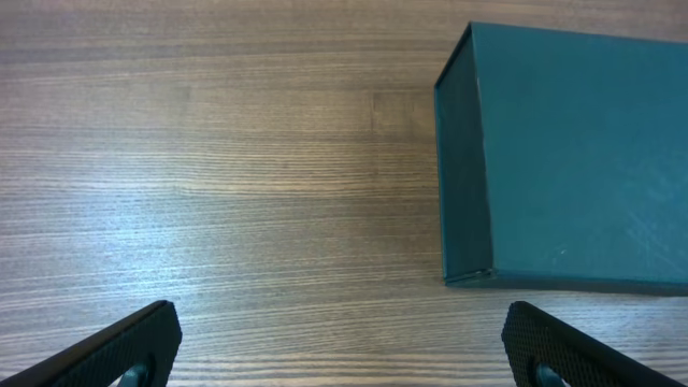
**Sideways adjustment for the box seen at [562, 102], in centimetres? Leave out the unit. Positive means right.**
14.9

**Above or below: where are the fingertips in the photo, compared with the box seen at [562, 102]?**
below

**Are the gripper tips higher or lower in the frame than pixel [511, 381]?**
higher

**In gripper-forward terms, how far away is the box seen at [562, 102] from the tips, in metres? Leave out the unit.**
0.168

